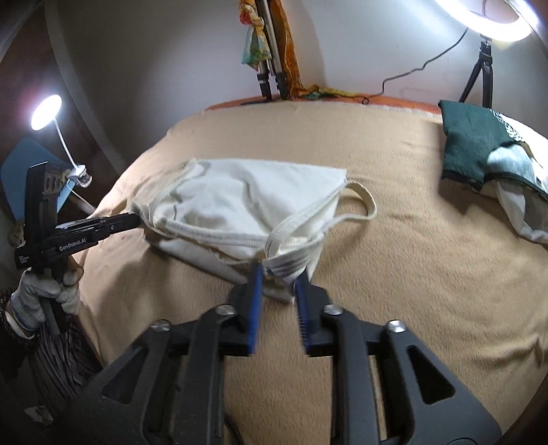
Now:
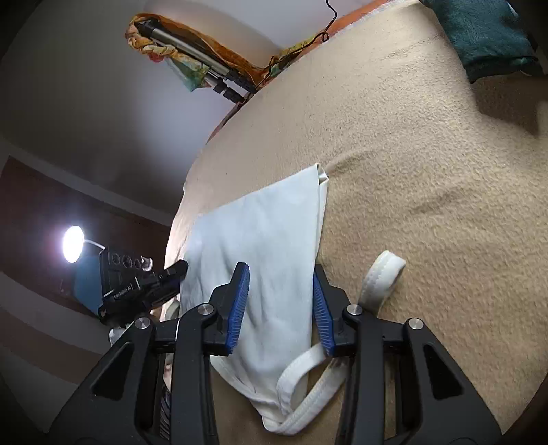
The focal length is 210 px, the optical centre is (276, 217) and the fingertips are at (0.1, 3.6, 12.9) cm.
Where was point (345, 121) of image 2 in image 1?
[363, 160]
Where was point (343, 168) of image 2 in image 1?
[356, 181]
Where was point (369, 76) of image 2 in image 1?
[387, 146]
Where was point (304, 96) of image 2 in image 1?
[337, 130]
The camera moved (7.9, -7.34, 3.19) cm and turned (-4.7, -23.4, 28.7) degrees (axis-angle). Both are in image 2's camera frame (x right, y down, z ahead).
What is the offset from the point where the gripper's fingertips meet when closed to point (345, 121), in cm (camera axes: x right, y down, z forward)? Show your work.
In image 1: (363, 160)
Lens distortion: noticeable, but triangulation still works here
Corrected for the turn = (363, 160) rotated by (4.7, 23.4, -28.7) degrees = (431, 51)
Shift in x = 431 − 345 = 86 px
Pixels from centre = 431 − 276 = 155 px
Depth = (focal length × move right − pixels from centre × move ahead) ÷ shift = (210 × 7.9 − 155 × 3.19) ÷ 86 = (1659 − 494.45) ÷ 86 = 1164.55 ÷ 86 = 13.5 cm
Right of the camera ≈ 5.1 cm
Down from the camera ≈ -6.9 cm
Offset = (right, down, depth) − fingertips = (5.1, -6.9, 13.5) − (0.1, 3.6, 12.9) = (5.0, -10.5, 0.6) cm
Would closing now pinch that exact spot? no
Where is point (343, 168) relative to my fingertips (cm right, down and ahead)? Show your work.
In image 1: (356, 181)
Lens distortion: small
Corrected for the turn = (356, 181) rotated by (4.7, 23.4, -28.7) degrees = (435, 81)
Shift in x = 435 − 343 = 92 px
Pixels from centre = 435 − 276 = 159 px
Depth = (focal length × move right − pixels from centre × move ahead) ÷ shift = (210 × 7.9 − 159 × 3.19) ÷ 92 = (1659 − 507.21) ÷ 92 = 1151.79 ÷ 92 = 12.5 cm
Right of the camera ≈ 4.2 cm
Down from the camera ≈ -3.1 cm
Offset = (right, down, depth) − fingertips = (4.2, -3.1, 12.5) − (0.1, 3.6, 12.9) = (4.1, -6.7, -0.4) cm
Would closing now pinch that exact spot? no
